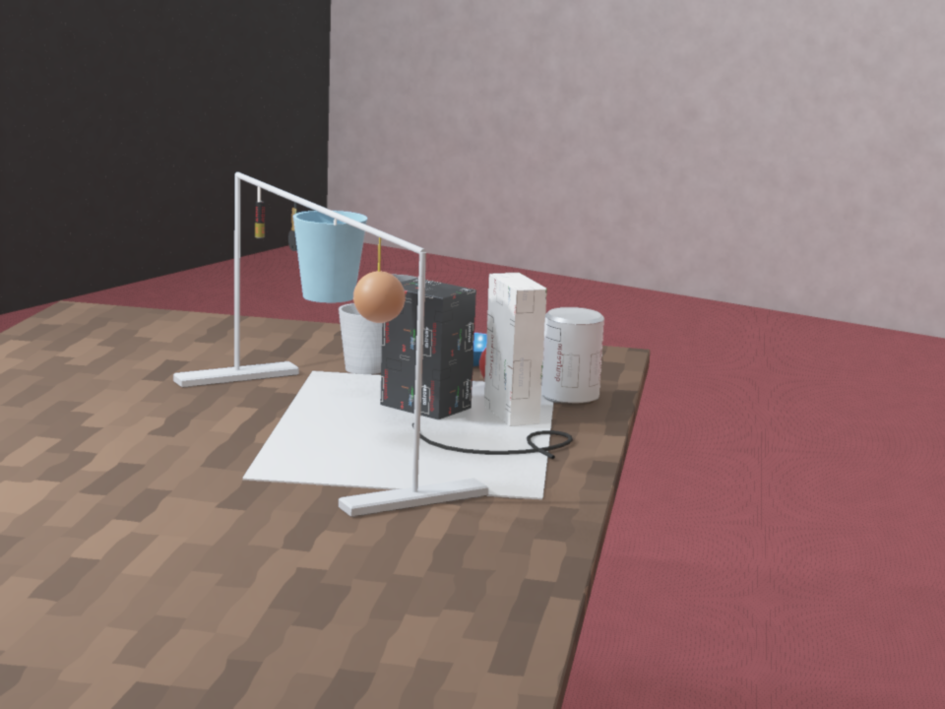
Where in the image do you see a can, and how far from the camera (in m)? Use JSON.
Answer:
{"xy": [572, 355], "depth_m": 2.035}

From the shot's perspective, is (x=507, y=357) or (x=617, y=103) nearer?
(x=507, y=357)

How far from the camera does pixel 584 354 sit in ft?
6.682

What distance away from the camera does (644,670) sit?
2799 millimetres

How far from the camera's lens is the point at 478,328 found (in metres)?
5.053

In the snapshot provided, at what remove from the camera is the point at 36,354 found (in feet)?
7.189

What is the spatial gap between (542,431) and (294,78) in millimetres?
4298

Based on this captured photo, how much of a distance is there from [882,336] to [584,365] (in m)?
3.334

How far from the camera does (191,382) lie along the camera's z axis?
2.069 meters

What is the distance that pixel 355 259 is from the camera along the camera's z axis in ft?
6.038

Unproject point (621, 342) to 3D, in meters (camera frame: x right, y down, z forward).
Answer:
(0.451, -0.037, 4.961)

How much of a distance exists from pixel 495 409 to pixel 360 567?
50.8cm

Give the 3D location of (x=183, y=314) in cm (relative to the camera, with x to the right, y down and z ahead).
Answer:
(-42.9, -5.9, 243.2)

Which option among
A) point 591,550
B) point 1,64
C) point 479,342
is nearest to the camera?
point 591,550

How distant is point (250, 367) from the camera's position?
212.5cm

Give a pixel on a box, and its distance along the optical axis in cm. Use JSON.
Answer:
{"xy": [515, 349], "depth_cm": 193.5}

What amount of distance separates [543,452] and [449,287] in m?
0.259

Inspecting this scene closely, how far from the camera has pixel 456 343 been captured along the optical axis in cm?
197.1

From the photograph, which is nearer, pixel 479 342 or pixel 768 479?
pixel 479 342
